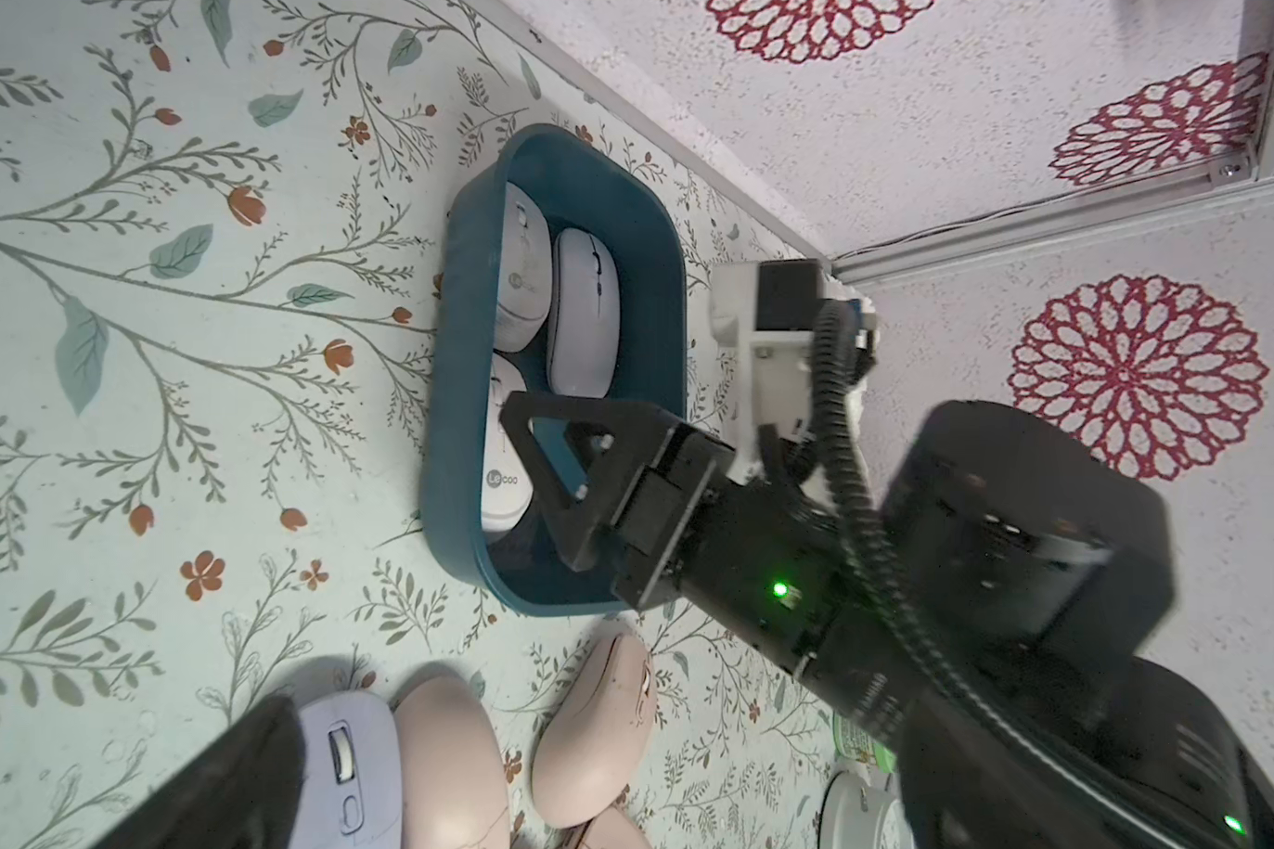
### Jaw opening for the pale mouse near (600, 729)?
Around 5.7 centimetres across.

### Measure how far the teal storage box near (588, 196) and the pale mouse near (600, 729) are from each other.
Best guess: 30.7 centimetres.

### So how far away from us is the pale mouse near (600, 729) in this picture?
Its depth is about 36.2 centimetres.

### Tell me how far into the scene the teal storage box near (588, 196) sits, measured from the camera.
Estimated at 40.7 centimetres.

